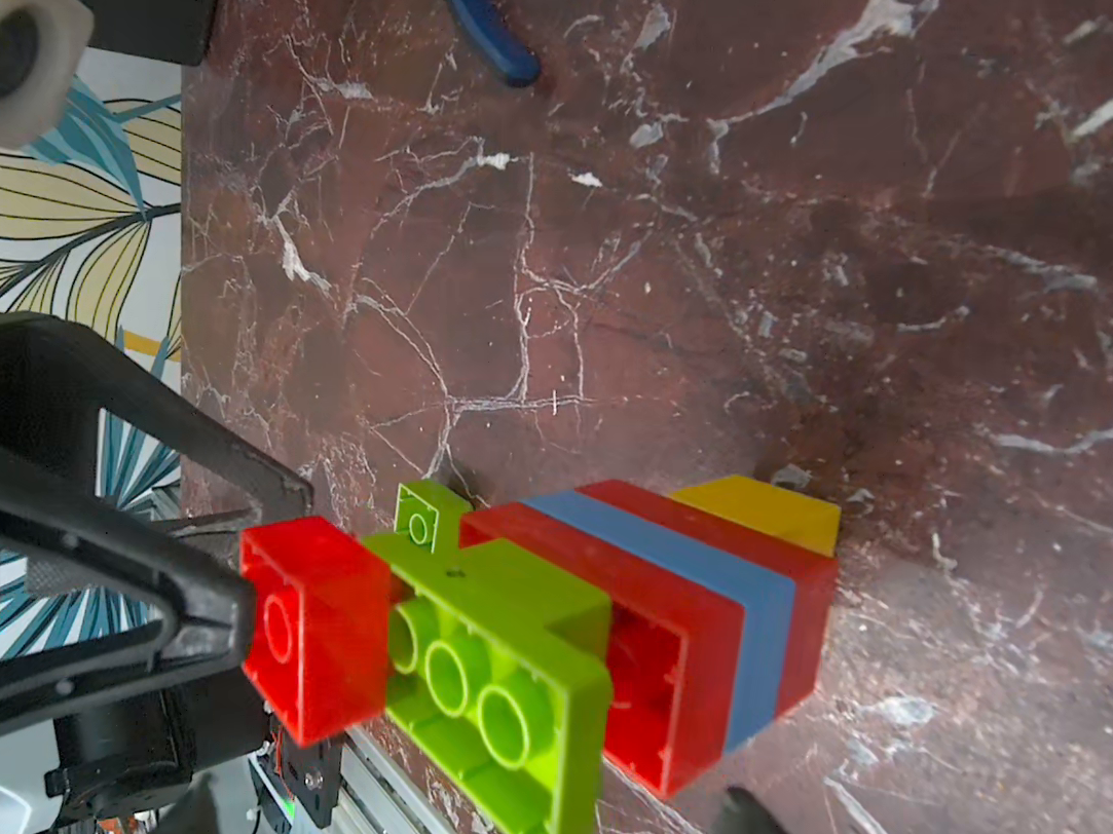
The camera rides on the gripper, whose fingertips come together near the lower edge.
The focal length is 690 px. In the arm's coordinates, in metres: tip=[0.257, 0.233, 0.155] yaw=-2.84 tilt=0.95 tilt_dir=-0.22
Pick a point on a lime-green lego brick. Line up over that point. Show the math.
Lime-green lego brick: at (499, 687)
Where the gripper would land: (584, 761)
Error right in the picture ≈ -0.011 m
Error up in the picture ≈ 0.010 m
Picture right, in the arm's axes = (cos(yaw), sin(yaw)) = (cos(-2.84), sin(-2.84)) = (-0.955, -0.297)
Picture up, in the arm's axes = (-sin(yaw), cos(yaw)) = (0.297, -0.955)
Move = error right × picture right + error up × picture up = -0.011 × (-0.955, -0.297) + 0.010 × (0.297, -0.955) = (0.013, -0.006) m
Target = tip + move = (0.257, 0.233) + (0.013, -0.006) = (0.270, 0.227) m
Length of the move = √(0.013² + (-0.006)²) = 0.014 m
Lined up before moving (within 0.02 m)? 0.014 < 0.02, so yes
